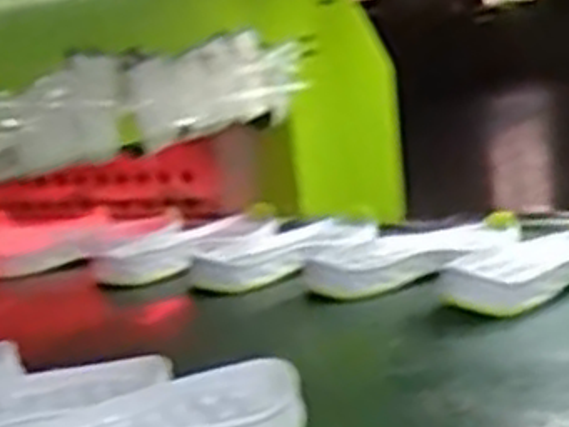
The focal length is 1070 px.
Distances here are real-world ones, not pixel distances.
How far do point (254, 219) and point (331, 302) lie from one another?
0.288 meters

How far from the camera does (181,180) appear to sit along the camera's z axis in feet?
4.132

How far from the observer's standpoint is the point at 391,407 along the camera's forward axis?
0.590 metres

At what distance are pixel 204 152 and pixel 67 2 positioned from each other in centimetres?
25.7

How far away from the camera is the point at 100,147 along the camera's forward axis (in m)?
0.847

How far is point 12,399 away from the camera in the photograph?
1.992 ft

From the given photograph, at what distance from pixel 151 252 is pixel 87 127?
0.696 ft

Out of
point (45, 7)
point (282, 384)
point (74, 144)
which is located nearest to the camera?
point (282, 384)

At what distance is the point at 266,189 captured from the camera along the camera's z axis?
1186 millimetres

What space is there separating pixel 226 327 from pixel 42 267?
286 millimetres

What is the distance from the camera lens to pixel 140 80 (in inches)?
34.77

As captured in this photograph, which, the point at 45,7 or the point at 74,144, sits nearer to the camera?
the point at 74,144

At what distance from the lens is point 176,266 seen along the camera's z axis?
0.967 m

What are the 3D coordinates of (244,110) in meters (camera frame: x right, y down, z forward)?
(-0.038, -0.097, 1.034)

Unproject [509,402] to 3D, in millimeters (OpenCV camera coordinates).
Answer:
(122, 103, 578)

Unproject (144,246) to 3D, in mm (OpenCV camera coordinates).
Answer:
(-135, 32, 1033)

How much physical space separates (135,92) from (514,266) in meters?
0.329

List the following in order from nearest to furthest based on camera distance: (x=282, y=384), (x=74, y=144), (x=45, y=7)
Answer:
(x=282, y=384) → (x=74, y=144) → (x=45, y=7)

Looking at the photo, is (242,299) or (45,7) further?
(45,7)

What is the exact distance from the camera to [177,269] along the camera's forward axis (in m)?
0.963

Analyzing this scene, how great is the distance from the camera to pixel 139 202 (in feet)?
4.234

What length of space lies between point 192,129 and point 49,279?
22.0 cm
